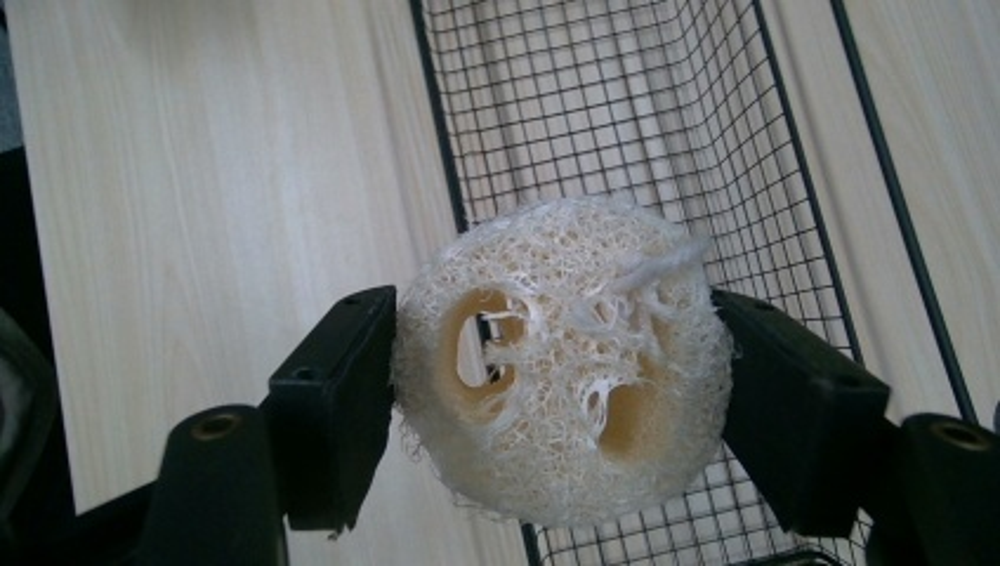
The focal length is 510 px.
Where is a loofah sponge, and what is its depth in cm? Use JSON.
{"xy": [574, 439], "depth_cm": 8.3}
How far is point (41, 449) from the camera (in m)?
0.374
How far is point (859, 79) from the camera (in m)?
0.291
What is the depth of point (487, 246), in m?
0.087
